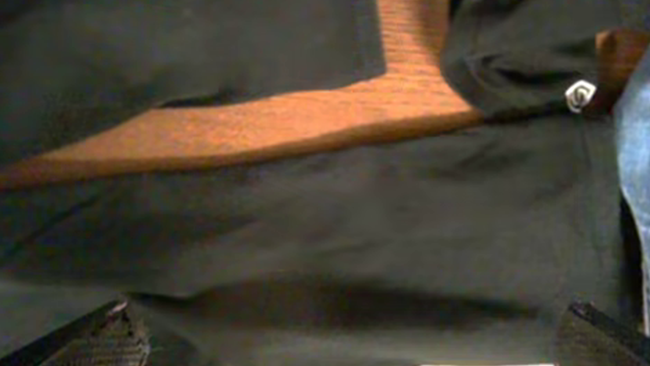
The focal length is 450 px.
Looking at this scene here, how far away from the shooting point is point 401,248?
0.27 m

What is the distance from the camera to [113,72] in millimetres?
272

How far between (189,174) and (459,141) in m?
0.16

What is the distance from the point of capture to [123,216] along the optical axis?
0.941 ft

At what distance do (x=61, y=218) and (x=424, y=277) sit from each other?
0.23 metres

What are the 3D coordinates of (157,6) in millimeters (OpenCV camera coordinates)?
(-97, -103, 261)

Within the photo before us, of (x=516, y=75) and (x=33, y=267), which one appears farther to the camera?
(x=33, y=267)

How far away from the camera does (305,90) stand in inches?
10.17

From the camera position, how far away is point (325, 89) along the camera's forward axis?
0.26 m

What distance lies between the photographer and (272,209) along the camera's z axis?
27.5cm

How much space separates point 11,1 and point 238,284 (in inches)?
8.60

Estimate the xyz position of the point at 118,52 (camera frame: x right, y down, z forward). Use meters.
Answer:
(-0.123, -0.078, 0.269)

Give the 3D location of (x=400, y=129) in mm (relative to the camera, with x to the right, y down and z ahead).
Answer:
(44, -31, 255)

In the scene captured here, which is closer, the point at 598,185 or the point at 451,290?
the point at 598,185

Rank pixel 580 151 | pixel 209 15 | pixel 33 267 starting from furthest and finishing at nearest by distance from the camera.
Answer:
1. pixel 33 267
2. pixel 209 15
3. pixel 580 151

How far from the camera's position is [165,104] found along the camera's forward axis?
272mm

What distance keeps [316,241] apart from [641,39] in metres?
0.21

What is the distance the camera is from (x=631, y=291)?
9.47 inches

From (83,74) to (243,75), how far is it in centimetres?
10.0

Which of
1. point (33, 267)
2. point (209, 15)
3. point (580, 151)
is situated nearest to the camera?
point (580, 151)

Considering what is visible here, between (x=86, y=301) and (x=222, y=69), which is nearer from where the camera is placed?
(x=222, y=69)

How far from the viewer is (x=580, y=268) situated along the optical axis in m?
0.25

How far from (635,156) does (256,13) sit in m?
0.21
